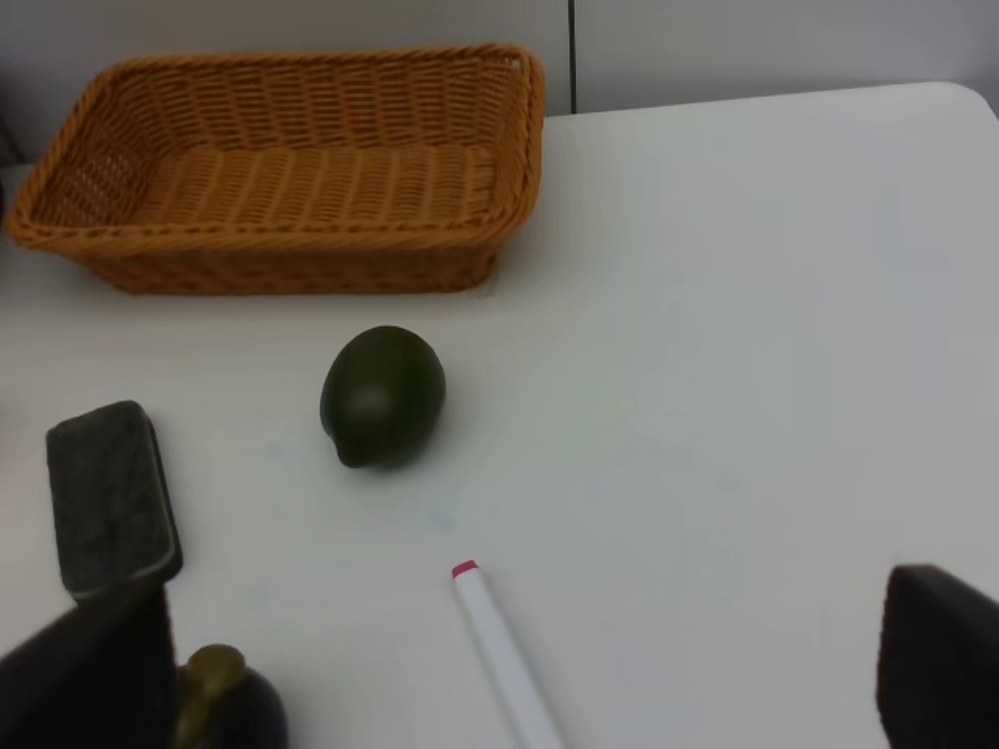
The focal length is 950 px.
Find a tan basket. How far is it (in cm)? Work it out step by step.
Position in the image: (281, 259)
Opposite edges: (29, 174), (541, 167)
Size in the image = sqrt((541 - 29)^2 + (174 - 167)^2) = 512 px
True size ≈ 29.9 cm
Distance = focal length * true size / size in the image = 950 * 29.9 / 512 = 55.5 cm
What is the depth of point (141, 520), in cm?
44.1
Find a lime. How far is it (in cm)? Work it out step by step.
Position in the image: (383, 395)
Opposite edges: (383, 326), (383, 467)
Size in the image = 467 - 326 = 141 px
True size ≈ 7.0 cm
Distance = focal length * true size / size in the image = 950 * 7.0 / 141 = 47.2 cm
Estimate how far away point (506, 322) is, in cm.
53.6
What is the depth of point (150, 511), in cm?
44.4
